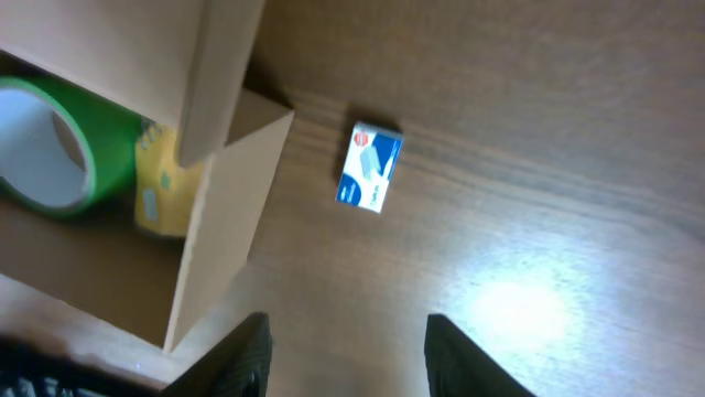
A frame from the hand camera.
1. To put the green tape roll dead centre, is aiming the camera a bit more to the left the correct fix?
Yes
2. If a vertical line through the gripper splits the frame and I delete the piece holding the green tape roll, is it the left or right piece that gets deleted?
Left
